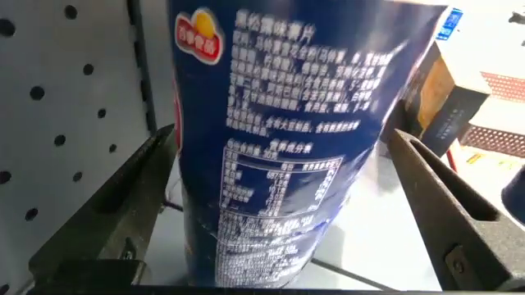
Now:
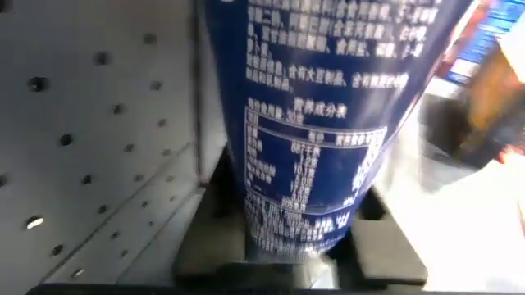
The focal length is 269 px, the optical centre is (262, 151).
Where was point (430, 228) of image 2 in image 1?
[385, 223]
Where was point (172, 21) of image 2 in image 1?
[113, 49]
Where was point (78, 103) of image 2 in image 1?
[14, 140]
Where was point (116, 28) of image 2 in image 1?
[50, 62]
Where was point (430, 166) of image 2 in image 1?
[383, 163]
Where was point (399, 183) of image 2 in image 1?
[356, 184]
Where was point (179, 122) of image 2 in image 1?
[132, 144]
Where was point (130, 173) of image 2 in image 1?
[82, 200]
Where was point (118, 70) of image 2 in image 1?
[58, 103]
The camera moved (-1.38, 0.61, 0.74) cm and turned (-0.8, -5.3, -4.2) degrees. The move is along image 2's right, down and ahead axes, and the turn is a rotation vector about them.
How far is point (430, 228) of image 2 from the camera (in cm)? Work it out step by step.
In image 1: (385, 223)
Lens distortion: small
With the camera's turn undone = (385, 223) rotated by (0.8, 5.3, 4.2) degrees = (410, 232)
Parallax in x = 410 - 430 = -20 px
Pixels from centre = 410 - 262 = 148 px
Depth = (focal length * move right - pixels from centre * move ahead) / parallax = (269 * (-1.38) - 148 * 0.74) / (-20) = (-371.22 - 109.52) / (-20) = -480.74 / (-20) = 24.0 cm
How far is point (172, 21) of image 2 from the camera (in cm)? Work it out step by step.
In image 1: (113, 49)
Lens distortion: small
With the camera's turn undone = (113, 49) rotated by (0.8, 5.3, 4.2) degrees = (151, 40)
Parallax in x = 151 - 172 = -21 px
Pixels from centre = 151 - 262 = -111 px
Depth = (focal length * move right - pixels from centre * move ahead) / parallax = (269 * (-1.38) - (-111) * 0.74) / (-21) = (-371.22 - (-82.14)) / (-21) = -289.08 / (-21) = 13.8 cm
